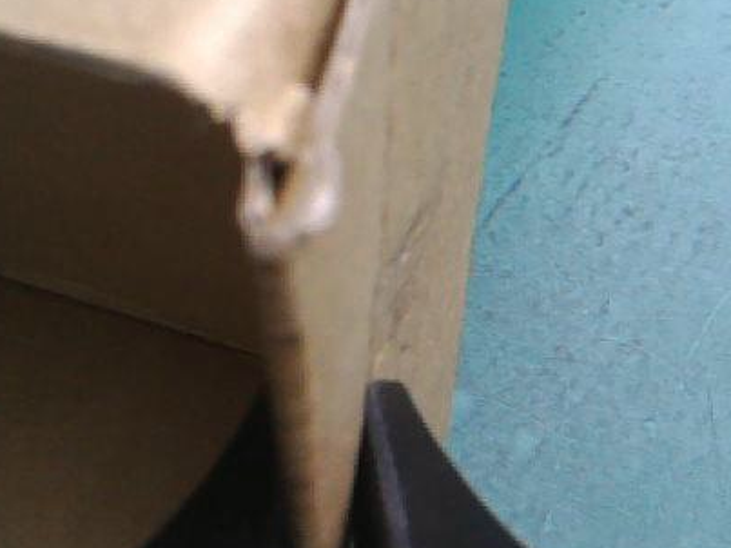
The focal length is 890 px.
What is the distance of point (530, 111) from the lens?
0.326 metres

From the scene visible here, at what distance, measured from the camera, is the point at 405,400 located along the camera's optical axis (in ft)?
0.372

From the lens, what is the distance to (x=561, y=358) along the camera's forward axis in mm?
275

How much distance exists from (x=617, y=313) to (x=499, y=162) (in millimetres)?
66

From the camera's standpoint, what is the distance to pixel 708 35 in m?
0.348

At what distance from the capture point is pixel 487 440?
261 mm

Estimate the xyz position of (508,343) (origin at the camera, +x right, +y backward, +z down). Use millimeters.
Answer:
(43, -277, 21)

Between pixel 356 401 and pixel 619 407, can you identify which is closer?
pixel 356 401

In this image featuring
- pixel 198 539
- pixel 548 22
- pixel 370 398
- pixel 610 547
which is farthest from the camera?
pixel 548 22

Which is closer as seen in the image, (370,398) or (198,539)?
(198,539)

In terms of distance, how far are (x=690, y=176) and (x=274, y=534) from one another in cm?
26.4

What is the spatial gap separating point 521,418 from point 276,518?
188 millimetres

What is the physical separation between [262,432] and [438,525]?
0.025 meters

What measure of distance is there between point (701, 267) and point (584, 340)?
0.048 m

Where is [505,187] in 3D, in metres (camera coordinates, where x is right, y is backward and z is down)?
(0.048, -0.308, -0.030)

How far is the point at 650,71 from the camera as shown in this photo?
0.338m

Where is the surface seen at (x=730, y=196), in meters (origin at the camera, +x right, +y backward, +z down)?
(0.122, -0.308, -0.026)

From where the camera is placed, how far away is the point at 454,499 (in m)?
0.090

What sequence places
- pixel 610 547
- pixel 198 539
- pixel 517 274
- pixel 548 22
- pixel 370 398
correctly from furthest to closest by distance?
1. pixel 548 22
2. pixel 517 274
3. pixel 610 547
4. pixel 370 398
5. pixel 198 539

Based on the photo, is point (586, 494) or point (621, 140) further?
point (621, 140)

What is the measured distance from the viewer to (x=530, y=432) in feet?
0.862

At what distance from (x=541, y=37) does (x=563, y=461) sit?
16.9 cm

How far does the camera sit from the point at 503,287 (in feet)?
0.942
